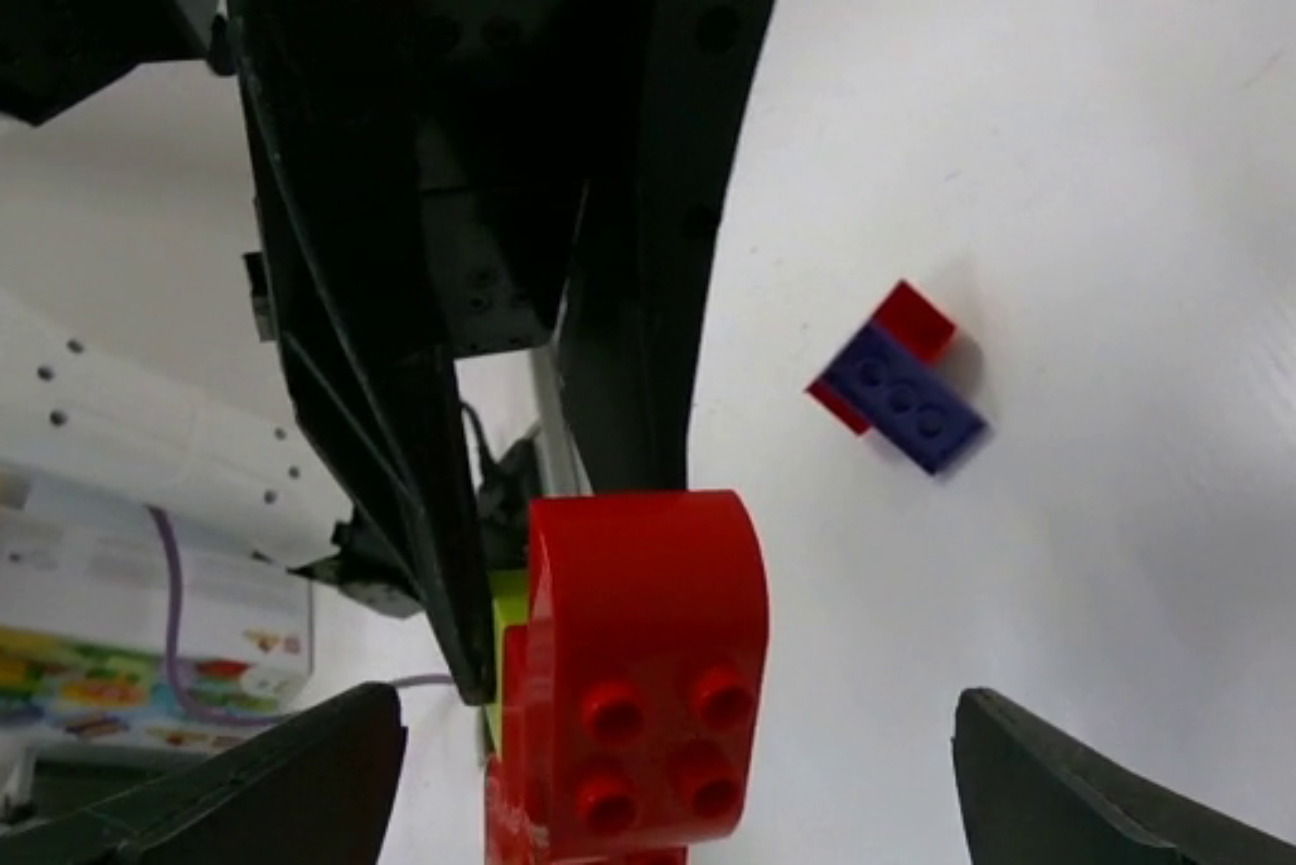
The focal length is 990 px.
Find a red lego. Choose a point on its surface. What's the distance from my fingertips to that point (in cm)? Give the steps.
Where the fingertips would meet: at (674, 705), depth ≈ 14.9 cm
Red lego: at (649, 596), depth ≈ 13.6 cm
Forward = object depth − fingertip depth = 13.6 − 14.9 = -1.3 cm
Right of the fingertips ≈ -0.3 cm
Down from the fingertips ≈ -1.7 cm
Straight-line distance = √(forward² + right² + down²) = √((-1.3)² + (-0.3)² + (-1.7)²) = 2.2 cm
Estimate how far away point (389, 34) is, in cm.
13.6
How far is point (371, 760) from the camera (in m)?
0.14
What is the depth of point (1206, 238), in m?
0.35
